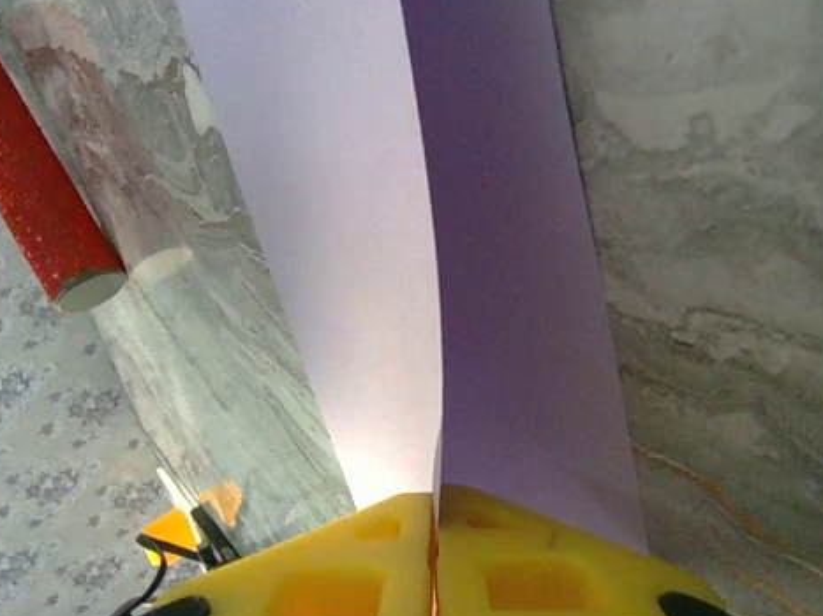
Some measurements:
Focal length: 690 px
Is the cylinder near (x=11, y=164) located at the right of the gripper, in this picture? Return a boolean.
False
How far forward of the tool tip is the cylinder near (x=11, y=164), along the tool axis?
Looks like 11.1 in.
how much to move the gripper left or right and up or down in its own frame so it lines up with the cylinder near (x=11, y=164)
You'd move 8.7 in to the left and 1.4 in down.
